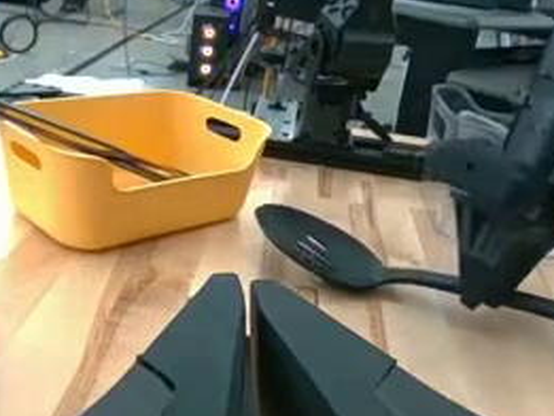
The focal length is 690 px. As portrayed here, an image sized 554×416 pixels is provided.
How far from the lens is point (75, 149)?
1.742ft

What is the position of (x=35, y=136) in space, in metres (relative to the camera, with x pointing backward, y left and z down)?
(-0.520, 0.191, -0.056)

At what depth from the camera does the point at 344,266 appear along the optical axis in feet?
1.712

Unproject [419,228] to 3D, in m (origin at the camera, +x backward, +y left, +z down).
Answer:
(-0.641, -0.125, 0.017)

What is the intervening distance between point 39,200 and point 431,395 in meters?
0.467

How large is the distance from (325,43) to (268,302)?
0.650 metres

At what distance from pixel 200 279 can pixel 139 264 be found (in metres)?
0.048

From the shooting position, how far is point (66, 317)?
0.423 metres

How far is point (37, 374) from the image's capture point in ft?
1.205

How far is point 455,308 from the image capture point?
1.703 ft

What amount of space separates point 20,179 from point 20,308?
0.125 m

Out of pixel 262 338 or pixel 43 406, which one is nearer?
pixel 262 338

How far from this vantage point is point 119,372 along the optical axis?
1.247 feet

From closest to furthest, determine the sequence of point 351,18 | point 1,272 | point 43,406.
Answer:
1. point 43,406
2. point 1,272
3. point 351,18

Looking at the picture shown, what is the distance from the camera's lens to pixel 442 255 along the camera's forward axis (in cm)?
59.4

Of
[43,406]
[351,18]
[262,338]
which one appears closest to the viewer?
[262,338]

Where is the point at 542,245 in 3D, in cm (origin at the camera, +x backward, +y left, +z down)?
(-44.1, -15.8, 2.2)

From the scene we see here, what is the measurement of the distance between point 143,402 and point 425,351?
16.36 inches

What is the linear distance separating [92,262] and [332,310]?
0.571 feet

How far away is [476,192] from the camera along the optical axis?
0.443 metres

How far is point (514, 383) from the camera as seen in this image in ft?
1.460

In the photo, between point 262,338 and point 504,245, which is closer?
point 262,338
